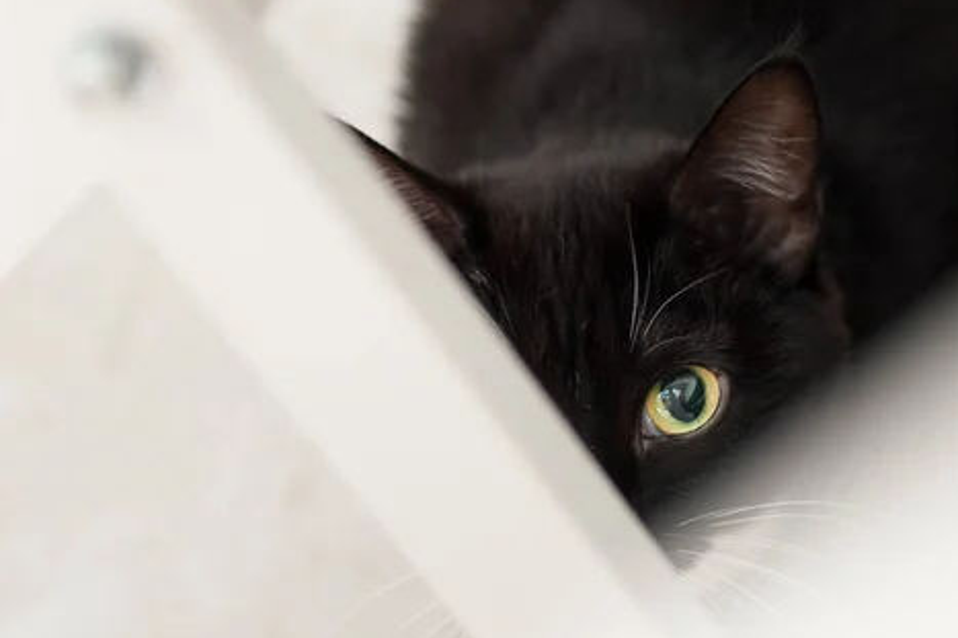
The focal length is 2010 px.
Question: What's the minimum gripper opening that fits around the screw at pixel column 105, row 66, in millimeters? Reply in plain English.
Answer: The physical width of the screw at pixel column 105, row 66 comes out to 13mm.

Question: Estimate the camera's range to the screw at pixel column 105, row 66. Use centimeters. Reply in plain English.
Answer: In this image, the depth of the screw at pixel column 105, row 66 is roughly 29.6cm.

